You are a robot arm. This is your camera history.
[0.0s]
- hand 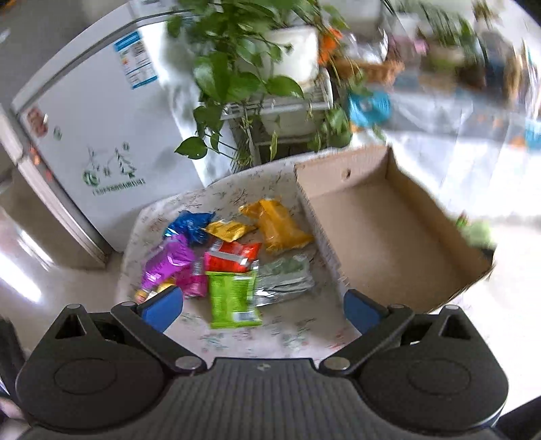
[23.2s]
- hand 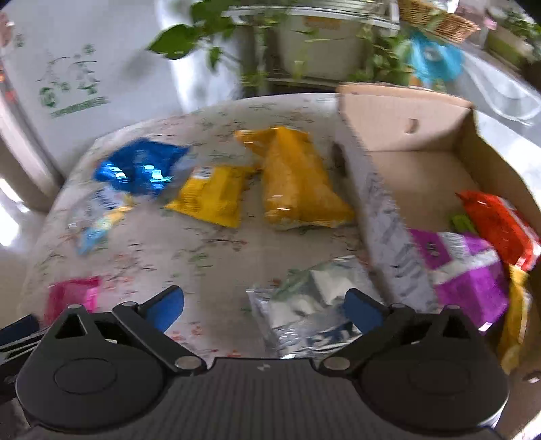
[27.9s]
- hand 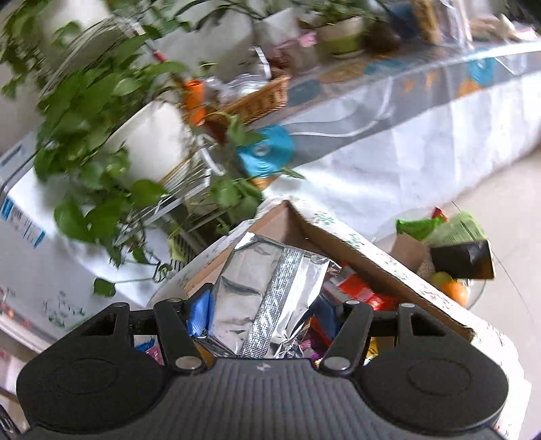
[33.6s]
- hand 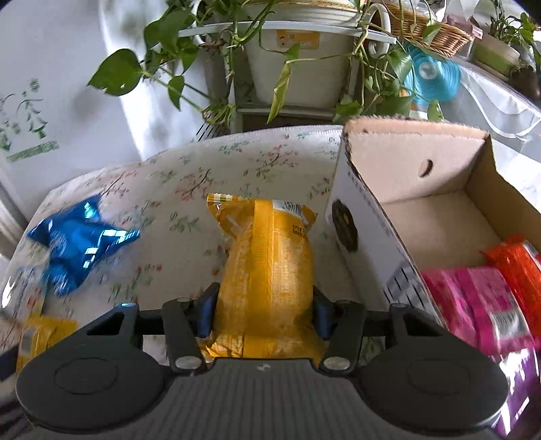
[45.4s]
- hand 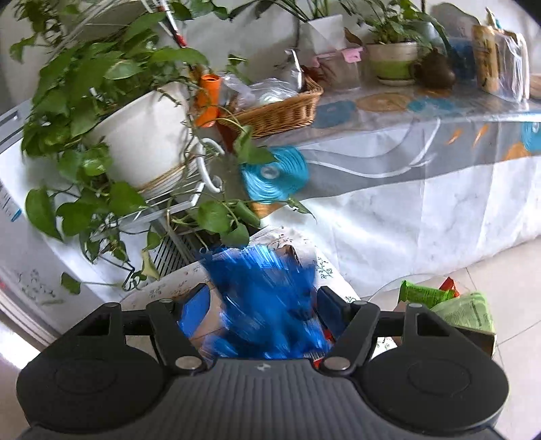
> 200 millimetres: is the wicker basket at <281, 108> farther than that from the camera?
yes
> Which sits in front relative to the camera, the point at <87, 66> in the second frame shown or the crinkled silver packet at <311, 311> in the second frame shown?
the crinkled silver packet at <311, 311> in the second frame shown
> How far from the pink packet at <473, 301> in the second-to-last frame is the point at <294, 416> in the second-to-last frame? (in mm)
approximately 128 millimetres
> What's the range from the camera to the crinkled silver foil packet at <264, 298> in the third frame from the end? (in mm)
approximately 118 millimetres
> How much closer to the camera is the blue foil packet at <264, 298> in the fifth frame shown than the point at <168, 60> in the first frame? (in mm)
259 millimetres
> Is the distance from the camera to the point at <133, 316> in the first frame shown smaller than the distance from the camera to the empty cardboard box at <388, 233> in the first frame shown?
yes
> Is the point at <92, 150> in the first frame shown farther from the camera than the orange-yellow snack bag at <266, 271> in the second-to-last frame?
yes
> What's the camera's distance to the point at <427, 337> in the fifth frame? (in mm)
approximately 59 millimetres
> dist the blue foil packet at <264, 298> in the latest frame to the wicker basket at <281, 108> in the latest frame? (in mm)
approximately 342 millimetres
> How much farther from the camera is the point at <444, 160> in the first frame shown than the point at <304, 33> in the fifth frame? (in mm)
93 millimetres
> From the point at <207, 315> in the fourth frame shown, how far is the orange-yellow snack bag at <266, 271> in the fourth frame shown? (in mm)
approximately 33 millimetres
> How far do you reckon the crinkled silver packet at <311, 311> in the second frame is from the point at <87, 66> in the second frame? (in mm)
approximately 467 millimetres
